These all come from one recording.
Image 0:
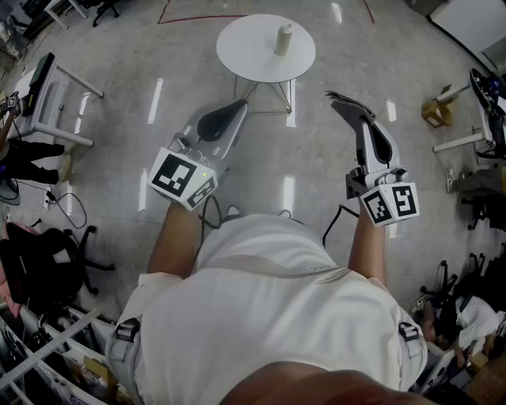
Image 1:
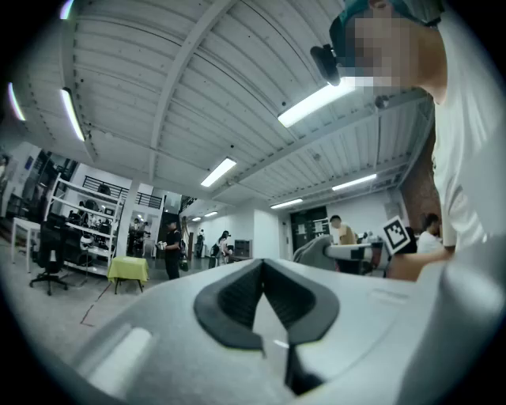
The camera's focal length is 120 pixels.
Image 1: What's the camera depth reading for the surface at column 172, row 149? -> About 2.07 meters.
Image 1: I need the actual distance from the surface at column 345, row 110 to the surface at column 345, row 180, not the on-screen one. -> About 2.35 meters.
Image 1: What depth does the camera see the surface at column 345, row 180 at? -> About 3.12 meters.
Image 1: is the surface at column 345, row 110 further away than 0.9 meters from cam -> Yes.
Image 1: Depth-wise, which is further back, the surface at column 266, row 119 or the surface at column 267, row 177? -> The surface at column 267, row 177.
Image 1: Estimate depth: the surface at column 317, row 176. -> About 3.31 meters.
